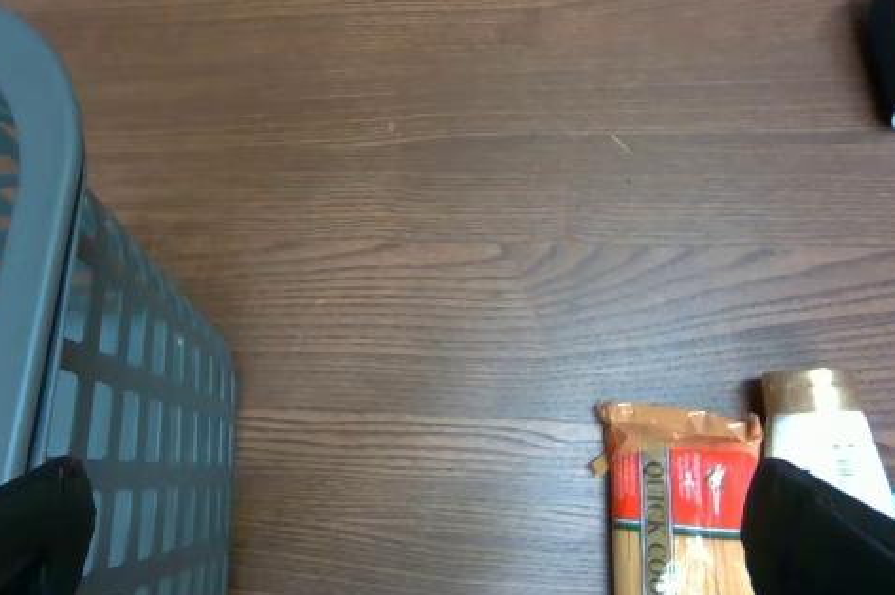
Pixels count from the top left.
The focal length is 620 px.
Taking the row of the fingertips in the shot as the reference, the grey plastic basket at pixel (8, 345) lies above it.
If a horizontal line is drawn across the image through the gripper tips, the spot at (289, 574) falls below it.
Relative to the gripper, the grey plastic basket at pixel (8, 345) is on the left.
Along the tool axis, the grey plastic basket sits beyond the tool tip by 5.5 centimetres.
